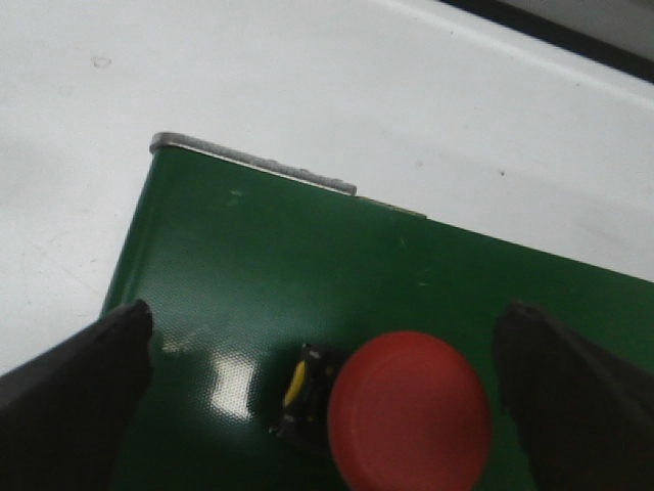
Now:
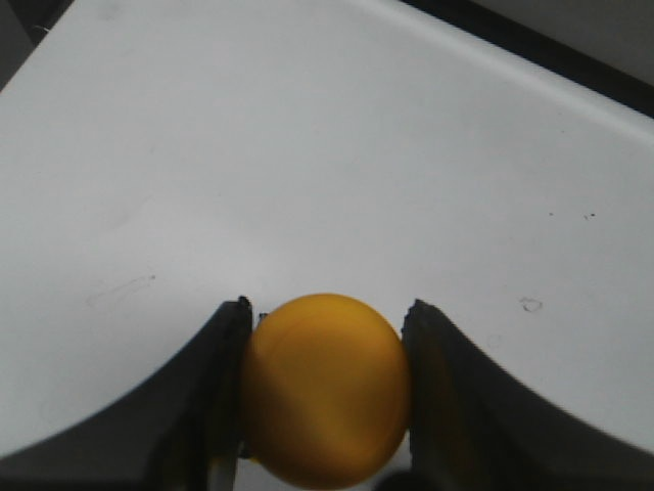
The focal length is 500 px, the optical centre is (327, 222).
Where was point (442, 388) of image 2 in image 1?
on the gripper
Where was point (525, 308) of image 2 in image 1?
[95, 66]
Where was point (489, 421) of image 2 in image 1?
on the gripper
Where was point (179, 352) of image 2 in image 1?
on the gripper
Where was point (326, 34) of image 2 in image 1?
out of view
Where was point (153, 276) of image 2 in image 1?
out of view
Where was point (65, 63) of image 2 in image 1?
out of view
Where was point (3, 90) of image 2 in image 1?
out of view
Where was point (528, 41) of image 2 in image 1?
out of view
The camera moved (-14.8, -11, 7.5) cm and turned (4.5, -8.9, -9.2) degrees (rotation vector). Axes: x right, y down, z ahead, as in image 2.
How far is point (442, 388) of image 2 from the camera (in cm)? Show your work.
Same point in image 1: it moves with the camera, so can't triangulate
Depth: about 9.5 cm
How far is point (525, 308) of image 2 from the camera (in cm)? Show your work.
Same point in image 1: (95, 66)
Lens distortion: small
Corrected for the turn = (95, 66) rotated by (-4.5, 8.9, 9.2) degrees = (210, 89)
Shift in x = 210 - 525 = -315 px
Pixels from centre = 210 - 327 = -117 px
Depth = (focal length * move right - pixels from centre * move ahead) / shift = (500 * (-14.8) - (-117) * 7.5) / (-315) = (-7400 - (-877.5)) / (-315) = -6522.5 / (-315) = 20.7 cm
